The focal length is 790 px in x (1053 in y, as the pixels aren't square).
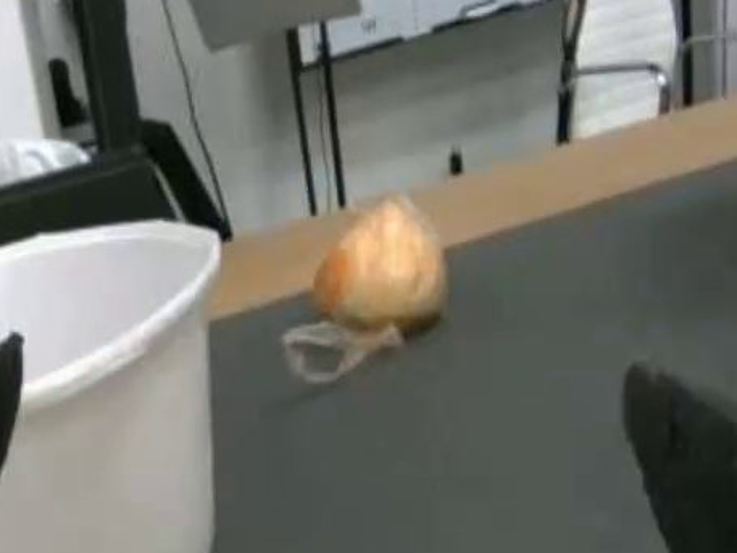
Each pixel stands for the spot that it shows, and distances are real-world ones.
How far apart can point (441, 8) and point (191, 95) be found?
96.8 cm

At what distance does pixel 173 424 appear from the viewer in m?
0.253

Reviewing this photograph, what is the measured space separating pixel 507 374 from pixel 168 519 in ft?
0.711

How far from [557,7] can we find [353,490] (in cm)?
333.2

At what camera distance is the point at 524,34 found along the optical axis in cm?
342.0

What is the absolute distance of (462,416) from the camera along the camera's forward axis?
0.389m

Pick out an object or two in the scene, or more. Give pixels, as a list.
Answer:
- bowl [18,449]

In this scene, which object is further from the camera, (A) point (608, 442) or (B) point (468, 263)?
(B) point (468, 263)

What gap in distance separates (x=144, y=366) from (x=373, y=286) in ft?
0.825

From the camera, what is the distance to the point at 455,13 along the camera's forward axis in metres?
3.116

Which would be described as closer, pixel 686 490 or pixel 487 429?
pixel 686 490

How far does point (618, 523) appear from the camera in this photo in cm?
29.9

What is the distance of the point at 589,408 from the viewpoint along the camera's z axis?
37.8 cm

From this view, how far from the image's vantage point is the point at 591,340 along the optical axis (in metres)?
0.444

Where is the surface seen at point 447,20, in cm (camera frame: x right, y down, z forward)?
(28.1, -71.7, 310.8)

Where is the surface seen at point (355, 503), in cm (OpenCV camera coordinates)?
(-0.6, 7.3, 33.1)

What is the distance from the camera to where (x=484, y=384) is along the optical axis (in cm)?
41.4

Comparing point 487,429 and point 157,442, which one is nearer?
point 157,442
